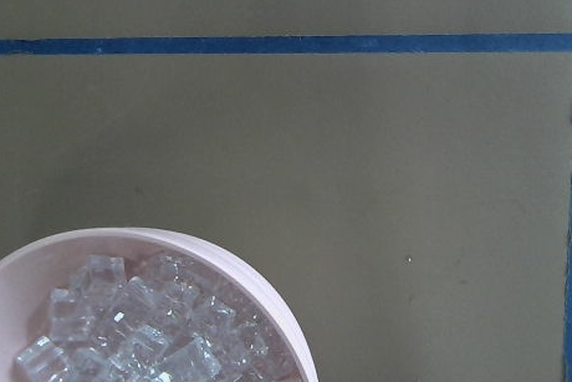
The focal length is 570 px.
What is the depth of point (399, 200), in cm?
34.3
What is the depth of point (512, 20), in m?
0.33
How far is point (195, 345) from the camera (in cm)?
31.6
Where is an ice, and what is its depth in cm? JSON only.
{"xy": [42, 361], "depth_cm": 33.3}
